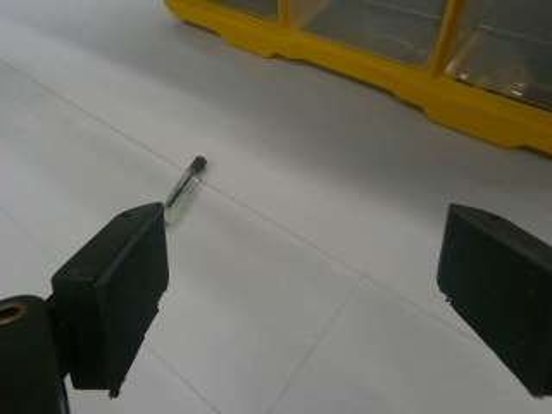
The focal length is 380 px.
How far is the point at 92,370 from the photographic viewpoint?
6.8cm

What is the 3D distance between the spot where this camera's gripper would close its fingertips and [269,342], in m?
0.090

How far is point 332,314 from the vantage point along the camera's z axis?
0.185 metres

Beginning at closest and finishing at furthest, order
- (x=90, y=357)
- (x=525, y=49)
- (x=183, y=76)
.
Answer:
1. (x=90, y=357)
2. (x=525, y=49)
3. (x=183, y=76)

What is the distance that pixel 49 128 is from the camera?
286mm

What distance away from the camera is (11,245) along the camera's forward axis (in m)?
0.224

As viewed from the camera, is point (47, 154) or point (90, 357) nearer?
point (90, 357)

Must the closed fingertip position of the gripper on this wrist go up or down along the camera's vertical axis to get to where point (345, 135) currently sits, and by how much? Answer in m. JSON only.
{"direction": "up", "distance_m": 0.055}

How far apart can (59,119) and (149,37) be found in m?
0.123

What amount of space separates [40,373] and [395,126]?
24.7cm

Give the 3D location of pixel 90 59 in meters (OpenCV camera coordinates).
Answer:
(-0.170, -0.135, 0.339)

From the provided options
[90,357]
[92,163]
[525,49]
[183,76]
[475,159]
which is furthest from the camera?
[183,76]

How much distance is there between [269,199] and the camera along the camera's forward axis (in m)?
0.230

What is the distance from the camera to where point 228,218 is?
0.736ft

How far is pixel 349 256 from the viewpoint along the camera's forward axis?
0.203 metres

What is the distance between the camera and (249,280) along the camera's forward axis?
0.200m

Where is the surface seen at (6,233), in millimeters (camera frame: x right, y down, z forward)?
(-169, 17, 230)

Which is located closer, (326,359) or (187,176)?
(326,359)

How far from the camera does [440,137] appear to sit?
0.810 feet

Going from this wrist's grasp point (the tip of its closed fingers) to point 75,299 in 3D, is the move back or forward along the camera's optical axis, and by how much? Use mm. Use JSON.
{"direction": "back", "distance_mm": 48}

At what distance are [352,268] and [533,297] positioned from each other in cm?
12.8

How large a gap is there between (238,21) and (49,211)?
208mm

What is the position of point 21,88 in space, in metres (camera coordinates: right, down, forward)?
(-0.222, -0.103, 0.320)

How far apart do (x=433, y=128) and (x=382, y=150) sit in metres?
0.041

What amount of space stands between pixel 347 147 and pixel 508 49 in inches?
4.05

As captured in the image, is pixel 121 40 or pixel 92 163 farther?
pixel 121 40

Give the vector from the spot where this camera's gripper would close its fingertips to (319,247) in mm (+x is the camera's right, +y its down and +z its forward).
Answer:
(18, 16, 95)
